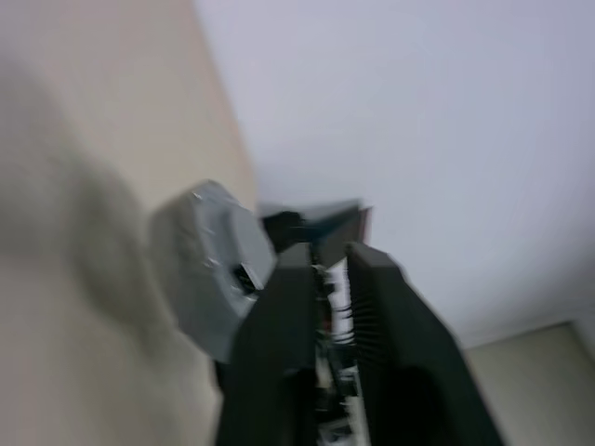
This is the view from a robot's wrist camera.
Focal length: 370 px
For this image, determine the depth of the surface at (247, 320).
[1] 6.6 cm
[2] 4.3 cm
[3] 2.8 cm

1

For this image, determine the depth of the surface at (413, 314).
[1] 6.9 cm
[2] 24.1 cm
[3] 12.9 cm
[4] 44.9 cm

1

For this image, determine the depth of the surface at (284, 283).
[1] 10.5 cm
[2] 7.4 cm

2

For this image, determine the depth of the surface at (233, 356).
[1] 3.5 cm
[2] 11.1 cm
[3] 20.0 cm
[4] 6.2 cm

4

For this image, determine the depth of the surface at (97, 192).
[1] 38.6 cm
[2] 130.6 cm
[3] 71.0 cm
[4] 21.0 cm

4

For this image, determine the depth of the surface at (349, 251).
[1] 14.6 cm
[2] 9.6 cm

2

